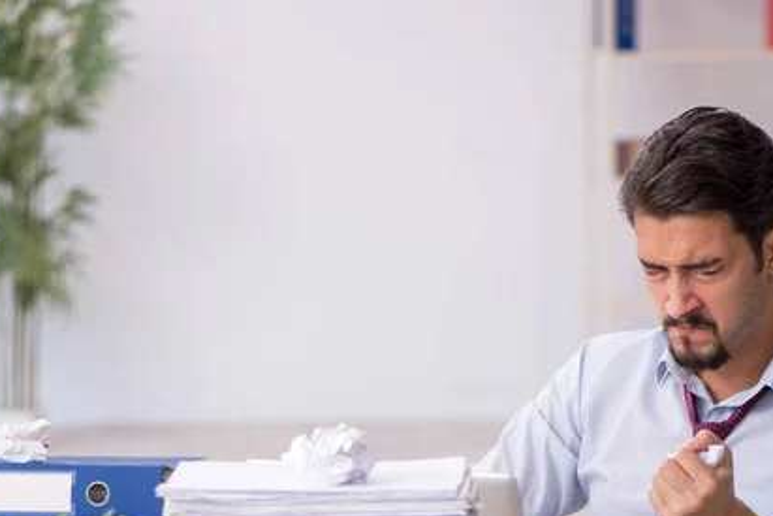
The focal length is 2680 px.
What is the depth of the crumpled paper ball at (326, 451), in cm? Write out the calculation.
Opposite edges: (280, 457), (372, 457)
True size ≈ 9.4 cm
Size in the image = 372 − 280 = 92 px
Depth = focal length × true size / size in the image = 2680 × 9.4 / 92 = 273.8 cm
